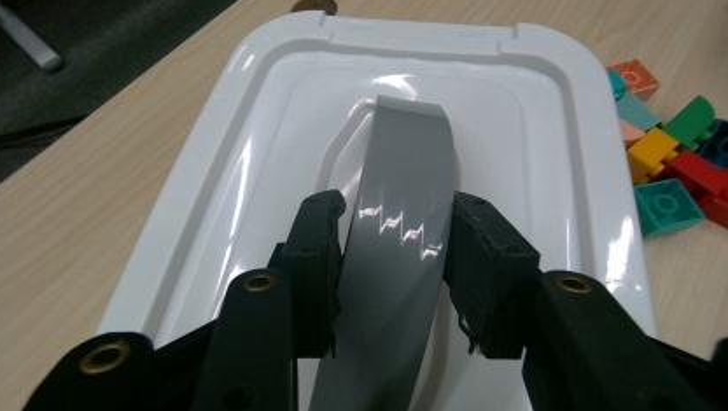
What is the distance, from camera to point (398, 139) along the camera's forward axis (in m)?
0.119

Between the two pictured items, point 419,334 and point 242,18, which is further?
point 242,18

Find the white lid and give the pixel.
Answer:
[550, 170]

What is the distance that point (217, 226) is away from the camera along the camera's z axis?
189 millimetres

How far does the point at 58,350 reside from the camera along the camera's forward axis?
249 mm

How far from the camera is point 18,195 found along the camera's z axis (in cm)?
31.0

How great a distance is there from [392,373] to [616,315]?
49 millimetres

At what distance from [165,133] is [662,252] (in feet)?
1.301

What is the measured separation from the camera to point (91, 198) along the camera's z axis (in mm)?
304

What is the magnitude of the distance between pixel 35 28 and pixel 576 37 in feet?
6.081

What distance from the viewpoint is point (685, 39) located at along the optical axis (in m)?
0.349

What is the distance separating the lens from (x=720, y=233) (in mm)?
262

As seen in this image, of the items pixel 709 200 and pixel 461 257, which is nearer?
pixel 461 257

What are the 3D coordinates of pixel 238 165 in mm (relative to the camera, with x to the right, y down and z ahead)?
(-67, -22, 203)

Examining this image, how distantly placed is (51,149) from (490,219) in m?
0.393

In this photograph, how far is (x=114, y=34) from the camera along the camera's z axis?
1376mm

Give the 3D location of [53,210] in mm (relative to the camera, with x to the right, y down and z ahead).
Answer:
(-250, 4, 300)

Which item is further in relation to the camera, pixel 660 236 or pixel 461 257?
pixel 660 236
